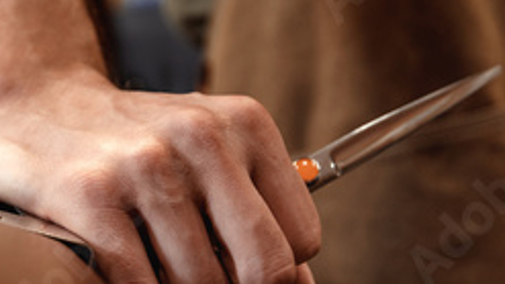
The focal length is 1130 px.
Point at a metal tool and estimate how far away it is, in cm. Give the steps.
Position in the image: (385, 131)
Endpoints: (301, 176), (501, 68)
Size in the image = √((501 - 301)² + (176 - 68)²) = 227 px
Physical size ≈ 8.8 cm
Depth = focal length × physical size / size in the image = 1130 × 8.8 / 227 = 43.8 cm
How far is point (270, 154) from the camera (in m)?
0.399
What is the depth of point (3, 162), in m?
0.409
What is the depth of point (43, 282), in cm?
33.3
